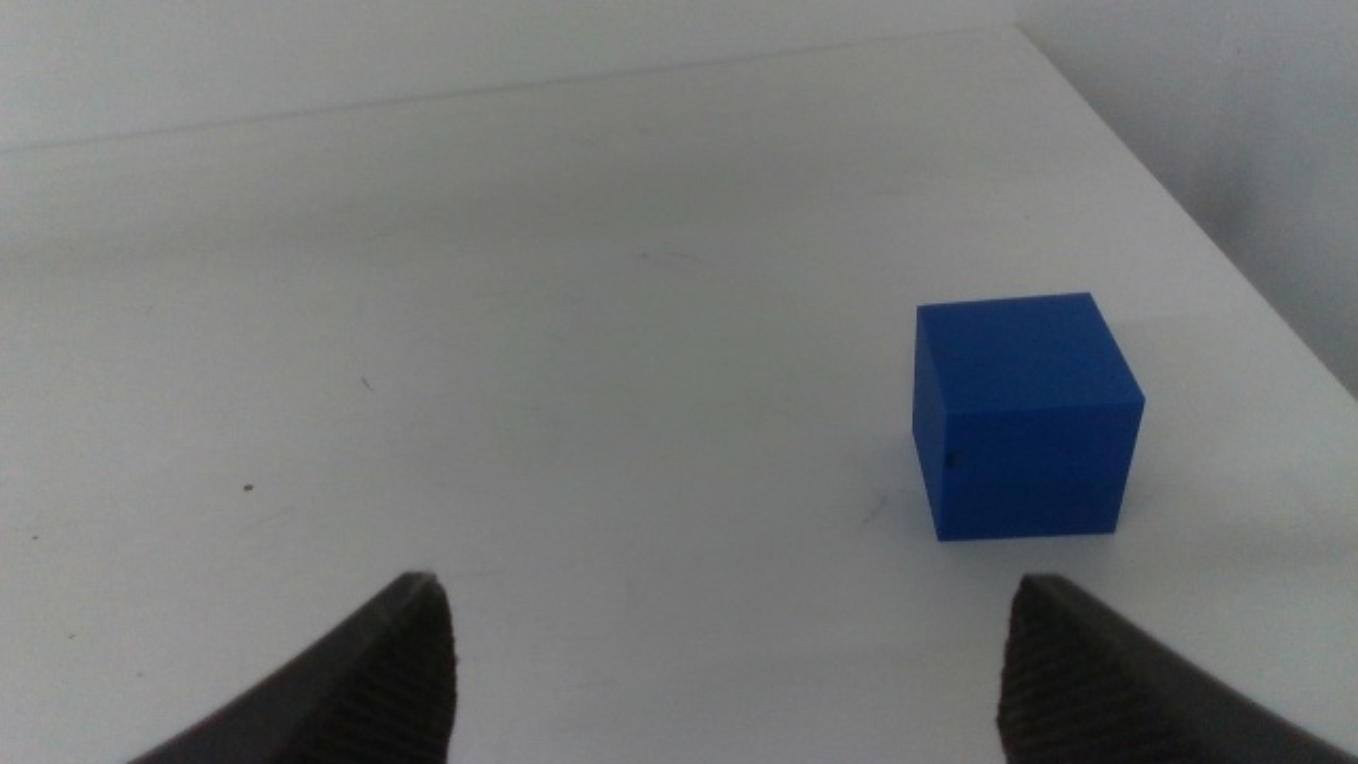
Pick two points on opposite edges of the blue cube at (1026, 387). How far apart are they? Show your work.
True size ≈ 7.0 cm
Opposite edges: (1022, 298), (1034, 535)
Size in the image = sqrt((1034 - 1022)^2 + (535 - 298)^2) = 237 px
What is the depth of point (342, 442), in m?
0.356
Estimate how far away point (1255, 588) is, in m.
0.261
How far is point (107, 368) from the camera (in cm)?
41.1
